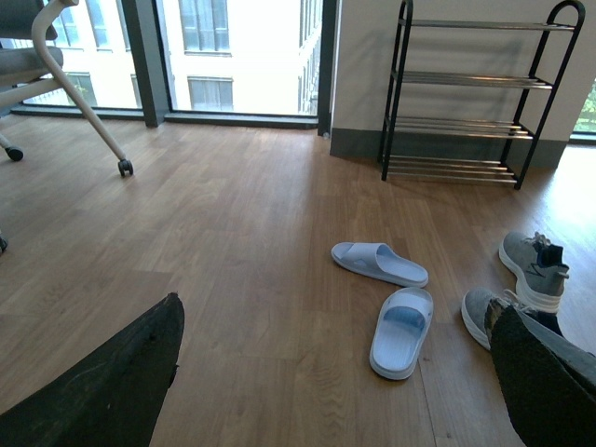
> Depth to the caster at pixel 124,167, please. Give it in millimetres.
About 1346 mm.
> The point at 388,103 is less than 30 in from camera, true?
Nope.
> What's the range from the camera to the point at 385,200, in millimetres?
About 1182 mm.
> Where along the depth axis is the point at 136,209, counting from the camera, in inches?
About 45.6 in.
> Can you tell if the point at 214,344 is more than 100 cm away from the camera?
Nope.
